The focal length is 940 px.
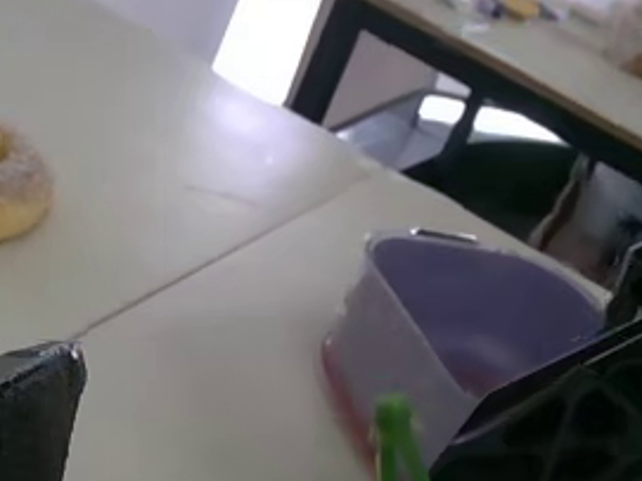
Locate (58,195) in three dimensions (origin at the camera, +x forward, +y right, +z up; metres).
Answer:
(0.524, -0.147, 0.025)

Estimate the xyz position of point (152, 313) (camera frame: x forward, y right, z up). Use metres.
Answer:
(0.462, -0.084, -0.037)

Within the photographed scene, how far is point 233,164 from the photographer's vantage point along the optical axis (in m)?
0.66

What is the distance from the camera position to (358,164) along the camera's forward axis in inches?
30.07

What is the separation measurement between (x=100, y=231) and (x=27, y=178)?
0.05 m

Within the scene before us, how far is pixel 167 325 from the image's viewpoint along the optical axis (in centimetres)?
45.8

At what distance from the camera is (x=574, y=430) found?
11.5cm

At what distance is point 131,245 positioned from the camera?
510 millimetres

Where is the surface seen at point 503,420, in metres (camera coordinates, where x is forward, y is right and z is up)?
(0.115, 0.023, -0.022)

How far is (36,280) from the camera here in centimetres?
44.8

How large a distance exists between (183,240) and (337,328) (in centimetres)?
12.6

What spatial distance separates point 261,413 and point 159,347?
59mm

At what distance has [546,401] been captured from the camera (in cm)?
11.5

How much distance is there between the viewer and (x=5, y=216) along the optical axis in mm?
457

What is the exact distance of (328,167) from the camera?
73.2 cm
